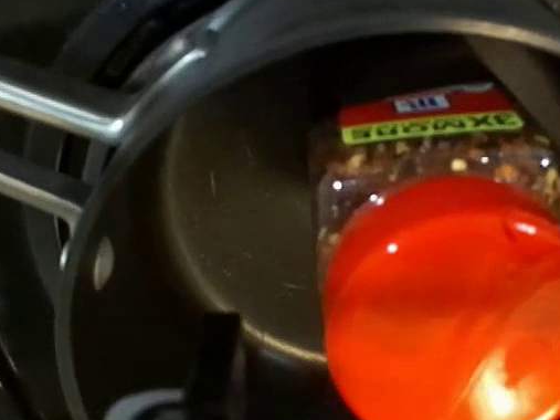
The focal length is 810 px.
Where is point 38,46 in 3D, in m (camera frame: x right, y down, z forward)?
(-0.087, -0.058, 0.300)

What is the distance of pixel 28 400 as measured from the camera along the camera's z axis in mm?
367

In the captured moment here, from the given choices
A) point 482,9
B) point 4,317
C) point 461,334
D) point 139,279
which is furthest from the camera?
point 4,317

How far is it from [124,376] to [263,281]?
92 millimetres

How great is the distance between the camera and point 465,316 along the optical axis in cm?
15.5

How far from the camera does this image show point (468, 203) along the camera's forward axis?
6.06 inches

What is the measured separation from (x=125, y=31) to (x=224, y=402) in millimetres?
197

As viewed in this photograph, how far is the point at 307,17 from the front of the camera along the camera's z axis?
18.3 centimetres

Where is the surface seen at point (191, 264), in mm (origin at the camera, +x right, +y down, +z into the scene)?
(-34, 21, 315)

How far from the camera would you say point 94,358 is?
0.22 metres

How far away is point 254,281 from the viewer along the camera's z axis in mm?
322

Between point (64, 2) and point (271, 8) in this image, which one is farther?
point (64, 2)

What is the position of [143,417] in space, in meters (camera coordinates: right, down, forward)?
(-0.019, 0.030, 0.115)

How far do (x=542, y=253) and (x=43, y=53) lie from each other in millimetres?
212

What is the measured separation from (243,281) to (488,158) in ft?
0.53

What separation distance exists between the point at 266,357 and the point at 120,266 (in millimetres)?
97

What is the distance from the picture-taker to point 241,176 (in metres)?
0.30

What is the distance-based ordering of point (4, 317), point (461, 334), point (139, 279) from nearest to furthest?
point (461, 334) < point (139, 279) < point (4, 317)

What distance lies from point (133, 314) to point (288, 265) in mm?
78

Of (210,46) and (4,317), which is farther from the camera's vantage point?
(4,317)

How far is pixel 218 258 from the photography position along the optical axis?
0.32m

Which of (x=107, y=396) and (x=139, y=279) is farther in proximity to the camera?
(x=139, y=279)

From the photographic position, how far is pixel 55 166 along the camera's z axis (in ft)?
0.72
